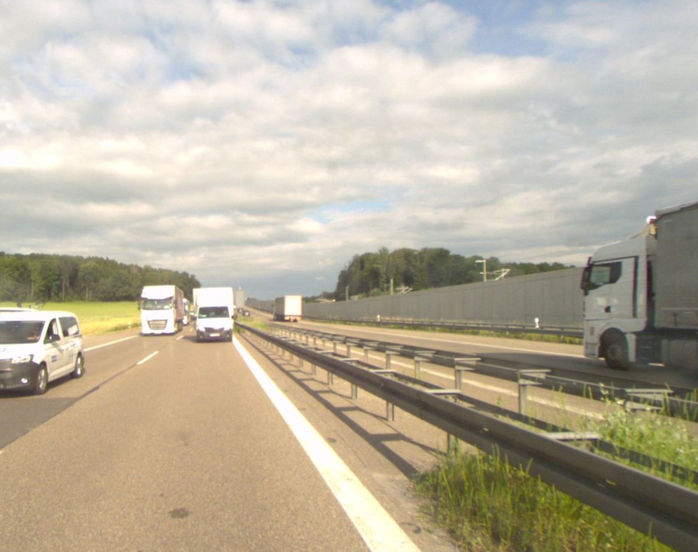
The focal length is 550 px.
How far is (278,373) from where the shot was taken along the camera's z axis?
1466 cm

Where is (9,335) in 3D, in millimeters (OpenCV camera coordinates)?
(-8003, 1339, 11306)

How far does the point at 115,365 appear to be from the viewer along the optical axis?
55.7 ft

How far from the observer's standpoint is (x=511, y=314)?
50145 mm

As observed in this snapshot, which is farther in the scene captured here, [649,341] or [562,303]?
[562,303]

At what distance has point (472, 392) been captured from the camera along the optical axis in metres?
12.0

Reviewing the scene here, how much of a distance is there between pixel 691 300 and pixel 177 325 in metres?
34.7

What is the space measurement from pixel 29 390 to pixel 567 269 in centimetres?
4015

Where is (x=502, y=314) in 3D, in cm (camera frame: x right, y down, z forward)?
(1203, 350, 5136)

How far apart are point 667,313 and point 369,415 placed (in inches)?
376

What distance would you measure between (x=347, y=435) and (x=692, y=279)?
10.7 m

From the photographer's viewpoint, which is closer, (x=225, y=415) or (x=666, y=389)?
(x=225, y=415)

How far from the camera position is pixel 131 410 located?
893cm

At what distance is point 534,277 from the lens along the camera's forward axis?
47368mm

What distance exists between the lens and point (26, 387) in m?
9.20

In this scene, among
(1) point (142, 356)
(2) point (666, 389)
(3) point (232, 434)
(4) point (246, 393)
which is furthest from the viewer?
(1) point (142, 356)

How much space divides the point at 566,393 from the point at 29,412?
841 centimetres

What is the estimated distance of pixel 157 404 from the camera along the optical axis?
9.56 m

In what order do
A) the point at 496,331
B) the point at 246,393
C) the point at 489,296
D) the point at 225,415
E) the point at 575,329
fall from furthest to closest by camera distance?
the point at 489,296
the point at 496,331
the point at 575,329
the point at 246,393
the point at 225,415

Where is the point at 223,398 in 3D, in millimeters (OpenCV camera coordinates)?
(-2557, 2403, 10416)

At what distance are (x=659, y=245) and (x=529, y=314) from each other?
3270 cm

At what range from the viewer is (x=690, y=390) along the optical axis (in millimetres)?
13486

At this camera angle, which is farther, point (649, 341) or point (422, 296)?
point (422, 296)
